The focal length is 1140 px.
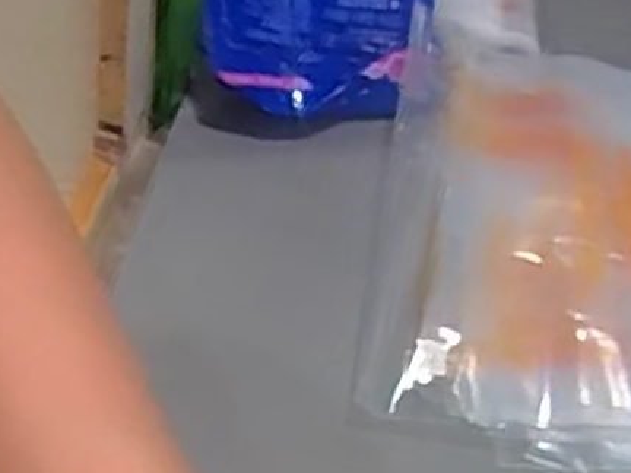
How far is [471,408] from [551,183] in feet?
0.57

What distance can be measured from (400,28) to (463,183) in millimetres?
102

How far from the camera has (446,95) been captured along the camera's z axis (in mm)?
633

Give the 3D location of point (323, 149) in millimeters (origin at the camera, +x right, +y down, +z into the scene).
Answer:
(4, -46, 610)

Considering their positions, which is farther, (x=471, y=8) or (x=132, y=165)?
(x=471, y=8)

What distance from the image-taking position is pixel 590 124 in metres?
0.63

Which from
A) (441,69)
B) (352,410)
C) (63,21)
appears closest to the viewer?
(352,410)

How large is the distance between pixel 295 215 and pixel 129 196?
0.09m

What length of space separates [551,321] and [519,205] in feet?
0.32

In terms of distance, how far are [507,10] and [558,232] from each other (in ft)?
0.61

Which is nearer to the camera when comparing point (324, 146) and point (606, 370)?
point (606, 370)

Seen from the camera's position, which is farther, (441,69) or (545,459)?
(441,69)

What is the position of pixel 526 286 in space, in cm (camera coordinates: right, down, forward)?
(9.0, 2.2, 50.7)

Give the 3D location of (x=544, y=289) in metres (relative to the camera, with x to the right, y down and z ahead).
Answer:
(0.097, 0.023, 0.502)

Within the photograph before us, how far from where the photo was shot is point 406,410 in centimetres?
44.7

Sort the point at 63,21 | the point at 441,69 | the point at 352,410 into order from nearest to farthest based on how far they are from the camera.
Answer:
the point at 352,410 → the point at 63,21 → the point at 441,69

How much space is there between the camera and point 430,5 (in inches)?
25.21

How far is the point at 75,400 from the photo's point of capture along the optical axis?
0.25 metres

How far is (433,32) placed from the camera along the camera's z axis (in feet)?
2.10

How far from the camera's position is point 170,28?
0.63 meters

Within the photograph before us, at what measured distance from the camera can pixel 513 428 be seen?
44.8 centimetres

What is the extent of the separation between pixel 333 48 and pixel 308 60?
0.02 meters

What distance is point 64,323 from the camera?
0.26 m
